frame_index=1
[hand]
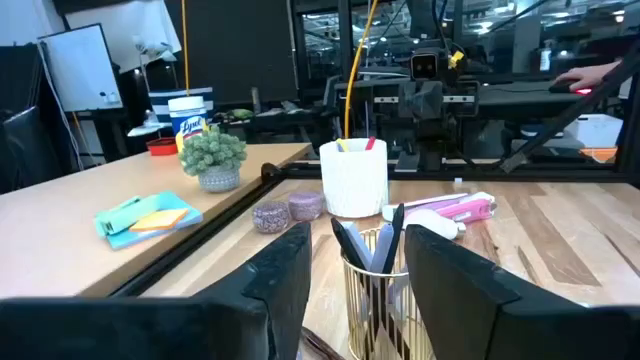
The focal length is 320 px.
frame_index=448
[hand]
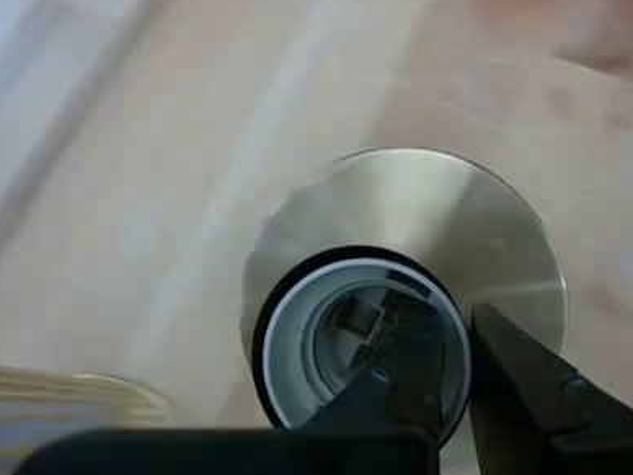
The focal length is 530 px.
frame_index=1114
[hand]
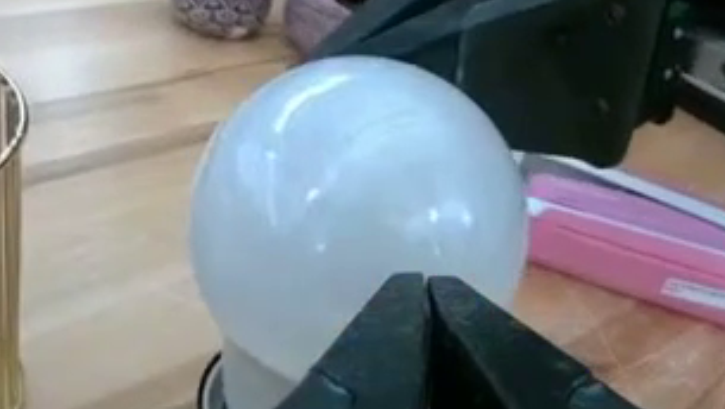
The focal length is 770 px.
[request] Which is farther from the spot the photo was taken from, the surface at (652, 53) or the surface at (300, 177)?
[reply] The surface at (652, 53)
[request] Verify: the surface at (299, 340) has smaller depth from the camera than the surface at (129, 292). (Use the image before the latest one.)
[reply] Yes
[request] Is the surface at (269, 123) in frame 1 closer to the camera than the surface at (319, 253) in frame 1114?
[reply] No
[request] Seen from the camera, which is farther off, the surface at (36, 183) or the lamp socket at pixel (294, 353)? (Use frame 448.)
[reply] The surface at (36, 183)
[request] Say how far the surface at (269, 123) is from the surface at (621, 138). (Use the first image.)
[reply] 1.95 meters
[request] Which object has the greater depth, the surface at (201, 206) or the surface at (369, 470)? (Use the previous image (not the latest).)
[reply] The surface at (201, 206)
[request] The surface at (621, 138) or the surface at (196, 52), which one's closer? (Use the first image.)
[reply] The surface at (621, 138)
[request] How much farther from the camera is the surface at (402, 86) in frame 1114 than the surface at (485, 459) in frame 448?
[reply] 0.05 meters
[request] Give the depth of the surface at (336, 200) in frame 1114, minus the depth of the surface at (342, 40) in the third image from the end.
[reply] -1.02 meters
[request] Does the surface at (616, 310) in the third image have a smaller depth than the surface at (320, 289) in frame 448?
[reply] No
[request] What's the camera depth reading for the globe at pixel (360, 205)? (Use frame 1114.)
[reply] 0.12 meters
